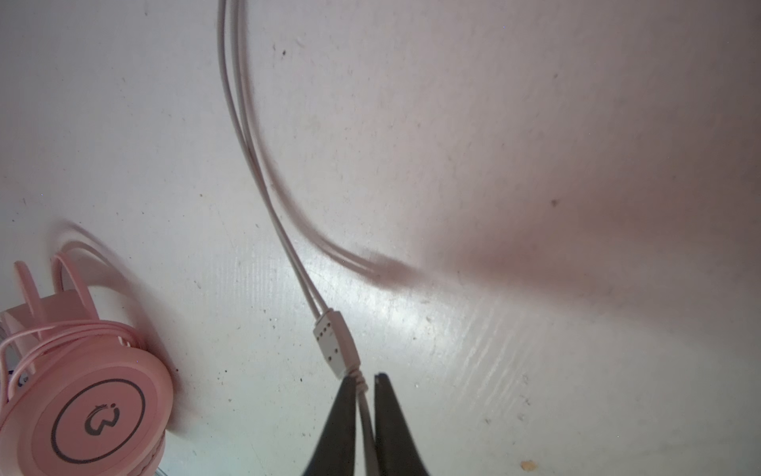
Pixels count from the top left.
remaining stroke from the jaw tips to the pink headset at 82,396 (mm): 70
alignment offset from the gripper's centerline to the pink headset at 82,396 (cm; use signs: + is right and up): -21.2, -10.4
